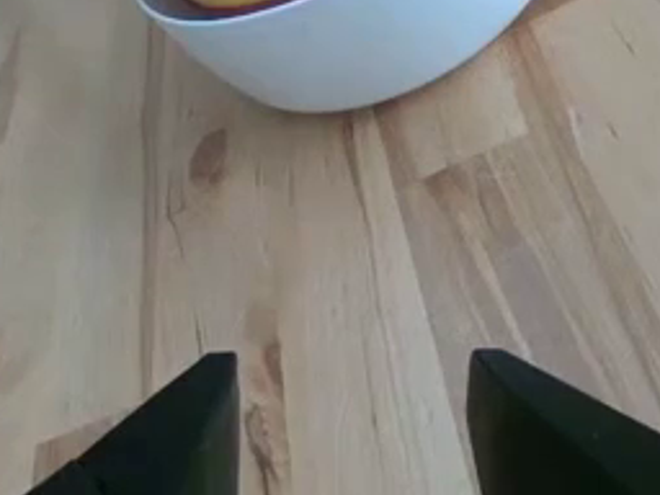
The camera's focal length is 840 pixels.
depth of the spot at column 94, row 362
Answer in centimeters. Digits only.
27.8
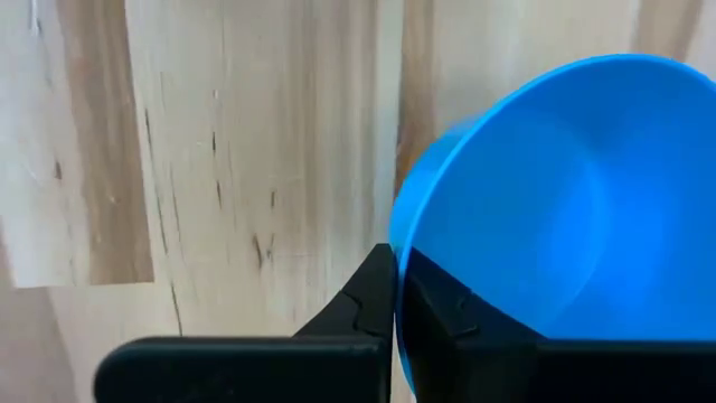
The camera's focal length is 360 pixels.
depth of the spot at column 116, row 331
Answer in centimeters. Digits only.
13.7
